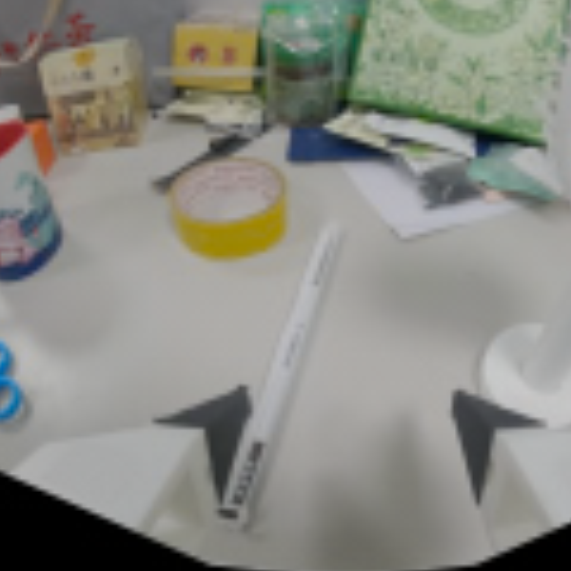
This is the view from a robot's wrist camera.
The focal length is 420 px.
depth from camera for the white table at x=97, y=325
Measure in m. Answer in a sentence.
The white table at x=97, y=325 lies at roughly 0.241 m from the camera.
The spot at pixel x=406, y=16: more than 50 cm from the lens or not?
No
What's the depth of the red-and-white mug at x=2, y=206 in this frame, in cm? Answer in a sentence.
The red-and-white mug at x=2, y=206 lies at roughly 22.8 cm from the camera.
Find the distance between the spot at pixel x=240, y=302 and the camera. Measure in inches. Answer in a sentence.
The z-distance from the camera to the spot at pixel x=240, y=302 is 10.0 in.
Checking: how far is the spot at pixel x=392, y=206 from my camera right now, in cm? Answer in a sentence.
The spot at pixel x=392, y=206 sits 31.1 cm from the camera.
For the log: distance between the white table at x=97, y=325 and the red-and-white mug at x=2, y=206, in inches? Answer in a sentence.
The real-world distance between the white table at x=97, y=325 and the red-and-white mug at x=2, y=206 is approximately 4.1 in.
